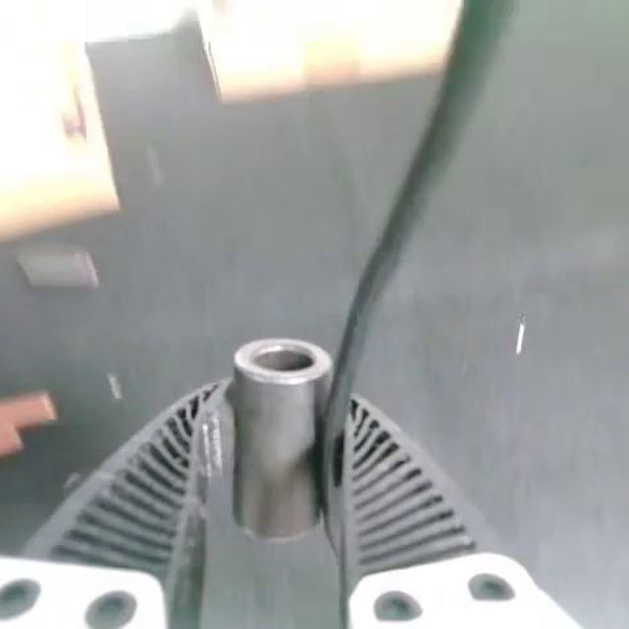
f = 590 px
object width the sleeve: 17 mm
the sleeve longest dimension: 42 mm
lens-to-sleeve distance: 117 mm
